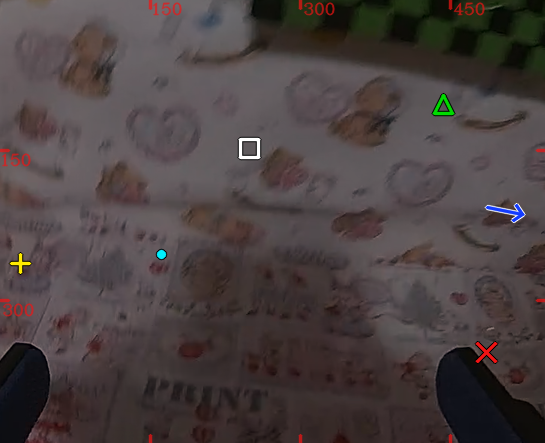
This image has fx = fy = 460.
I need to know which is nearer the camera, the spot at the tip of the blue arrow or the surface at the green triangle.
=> That would be the surface at the green triangle.
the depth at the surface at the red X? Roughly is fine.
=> Around 229 mm.
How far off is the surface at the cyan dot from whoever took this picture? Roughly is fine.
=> 257 mm.
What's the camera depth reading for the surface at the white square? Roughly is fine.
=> I'd say 220 mm.
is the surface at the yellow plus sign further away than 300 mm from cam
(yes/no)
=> No.
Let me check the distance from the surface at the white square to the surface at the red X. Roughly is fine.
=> Roughly 170 mm.
